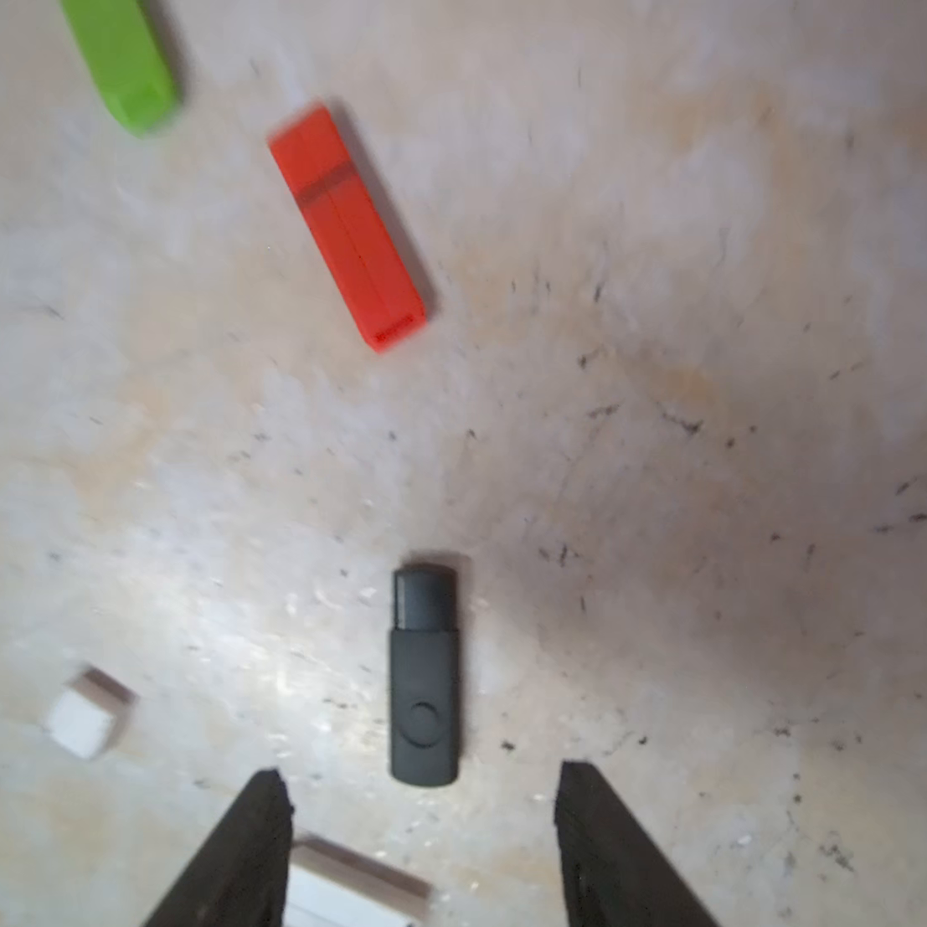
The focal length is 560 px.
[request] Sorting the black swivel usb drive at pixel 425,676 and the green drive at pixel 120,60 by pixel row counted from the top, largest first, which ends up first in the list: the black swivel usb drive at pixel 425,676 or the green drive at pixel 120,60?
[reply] the black swivel usb drive
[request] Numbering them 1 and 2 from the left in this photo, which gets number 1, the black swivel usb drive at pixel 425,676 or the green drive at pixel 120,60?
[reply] the green drive
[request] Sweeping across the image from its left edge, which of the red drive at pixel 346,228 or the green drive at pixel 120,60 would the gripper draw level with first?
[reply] the green drive
